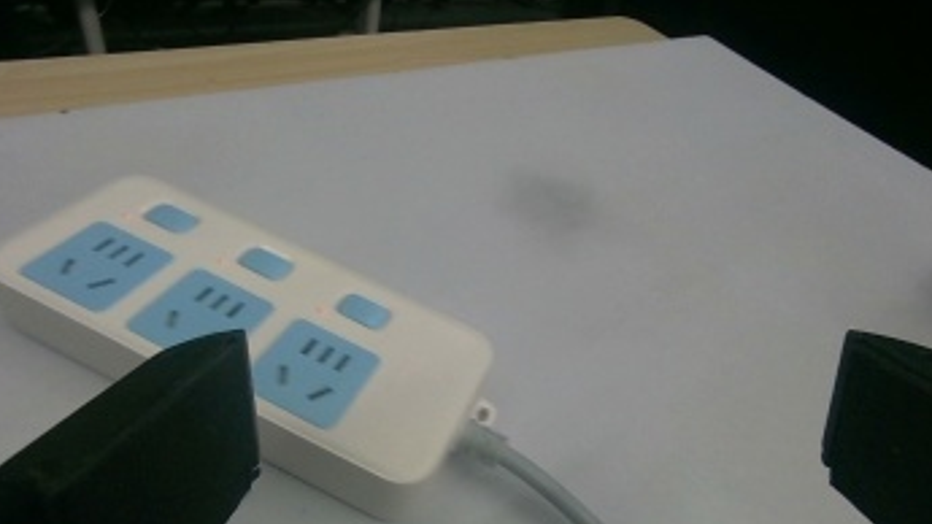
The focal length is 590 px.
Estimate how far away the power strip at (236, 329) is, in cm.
20.7
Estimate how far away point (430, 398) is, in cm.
19.6
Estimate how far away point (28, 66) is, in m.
0.351
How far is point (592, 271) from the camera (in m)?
0.308
